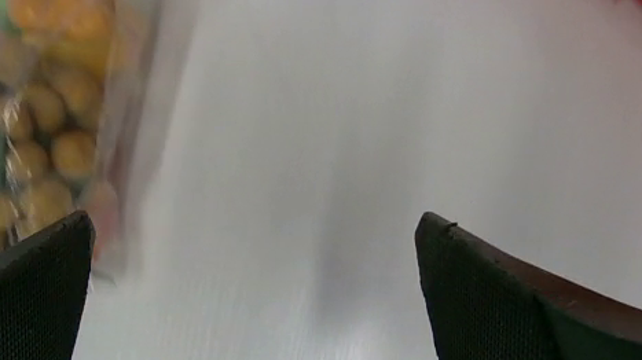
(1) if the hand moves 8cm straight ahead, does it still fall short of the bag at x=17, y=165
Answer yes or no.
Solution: yes
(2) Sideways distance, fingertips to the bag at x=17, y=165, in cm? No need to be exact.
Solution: left 14cm
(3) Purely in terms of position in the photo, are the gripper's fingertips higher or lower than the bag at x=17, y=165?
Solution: lower
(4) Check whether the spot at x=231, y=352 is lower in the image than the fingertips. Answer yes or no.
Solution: yes
